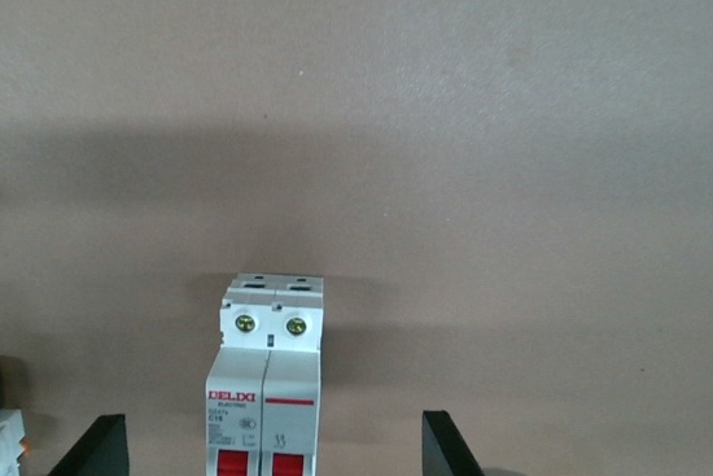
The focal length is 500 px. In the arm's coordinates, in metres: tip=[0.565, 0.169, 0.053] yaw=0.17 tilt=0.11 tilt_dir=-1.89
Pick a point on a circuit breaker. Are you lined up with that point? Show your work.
Circuit breaker: at (266, 413)
Where the gripper would land: (274, 422)
Offset right in the picture ≈ -0.002 m
Offset up in the picture ≈ 0.004 m
Picture right, in the arm's axes = (cos(yaw), sin(yaw)) = (cos(0.17), sin(0.17)) = (0.986, 0.169)
Picture up, in the arm's axes = (-sin(yaw), cos(yaw)) = (-0.169, 0.986)
Move = offset right * picture right + offset up * picture up = -0.002 * (0.986, 0.169) + 0.004 * (-0.169, 0.986) = (-0.003, 0.004) m
Target = tip + move = (0.565, 0.169) + (-0.003, 0.004) = (0.562, 0.173) m
Length of the move = sqrt((-0.003)^2 + 0.004^2) = 0.005 m
Lined up (within 0.02 m)? 0.005 < 0.02, so yes
